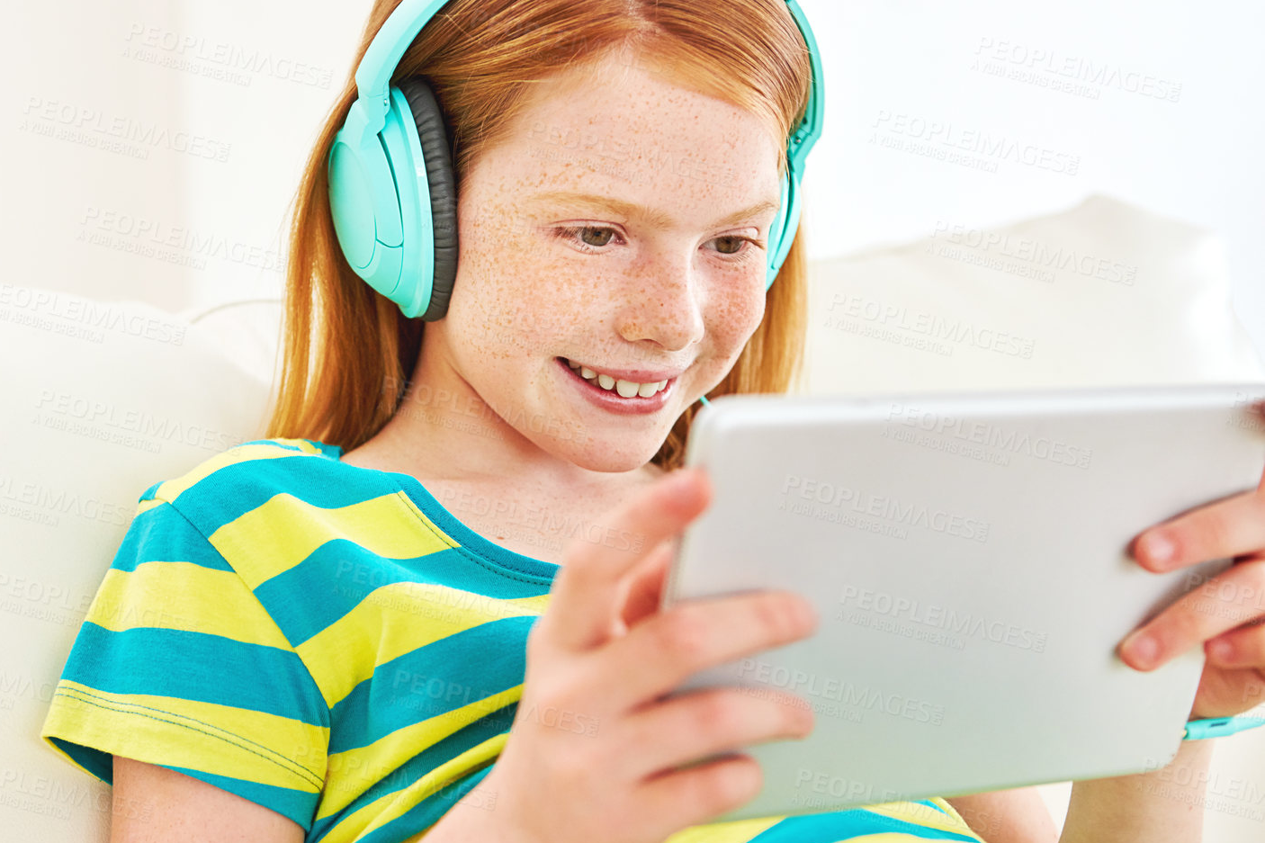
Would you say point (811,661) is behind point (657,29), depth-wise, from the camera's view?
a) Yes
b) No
b
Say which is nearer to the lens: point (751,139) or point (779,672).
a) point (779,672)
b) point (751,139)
a
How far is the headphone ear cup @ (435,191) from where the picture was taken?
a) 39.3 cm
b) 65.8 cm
b
